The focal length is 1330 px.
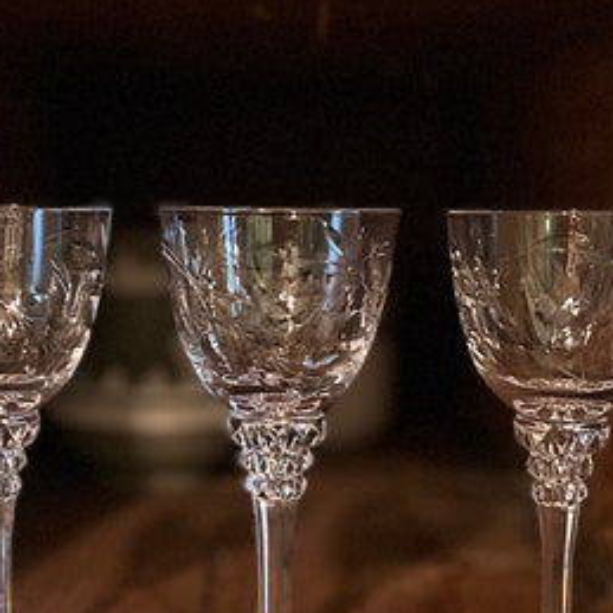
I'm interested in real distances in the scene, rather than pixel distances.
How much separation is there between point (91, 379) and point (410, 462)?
25cm

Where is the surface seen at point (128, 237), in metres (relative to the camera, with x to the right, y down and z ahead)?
(-0.13, -0.05, 0.99)

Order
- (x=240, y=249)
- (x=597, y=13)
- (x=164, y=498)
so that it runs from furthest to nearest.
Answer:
(x=164, y=498) → (x=597, y=13) → (x=240, y=249)

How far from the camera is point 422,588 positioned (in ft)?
2.29

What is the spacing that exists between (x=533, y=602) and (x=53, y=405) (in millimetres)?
425

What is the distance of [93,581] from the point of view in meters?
0.71

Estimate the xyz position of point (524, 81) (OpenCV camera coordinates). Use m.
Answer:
(0.15, -0.15, 0.91)

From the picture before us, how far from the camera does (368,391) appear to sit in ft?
3.39

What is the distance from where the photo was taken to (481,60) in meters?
0.90

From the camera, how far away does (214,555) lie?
758 millimetres

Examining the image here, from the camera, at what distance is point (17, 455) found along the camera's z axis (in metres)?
0.57

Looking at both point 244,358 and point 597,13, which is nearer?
point 244,358

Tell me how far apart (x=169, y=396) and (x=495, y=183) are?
31cm

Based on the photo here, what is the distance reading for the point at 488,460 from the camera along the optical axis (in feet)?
3.29

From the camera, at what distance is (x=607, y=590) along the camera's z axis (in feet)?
2.26

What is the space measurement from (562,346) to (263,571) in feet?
0.51

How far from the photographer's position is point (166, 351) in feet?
3.17

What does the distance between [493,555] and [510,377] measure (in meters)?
0.22

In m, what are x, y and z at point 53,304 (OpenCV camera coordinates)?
(-0.11, 0.00, 0.56)

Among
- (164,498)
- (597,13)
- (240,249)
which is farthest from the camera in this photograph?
(164,498)

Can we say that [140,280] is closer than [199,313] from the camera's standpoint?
No

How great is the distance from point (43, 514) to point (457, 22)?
0.40 meters

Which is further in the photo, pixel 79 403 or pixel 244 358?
pixel 79 403
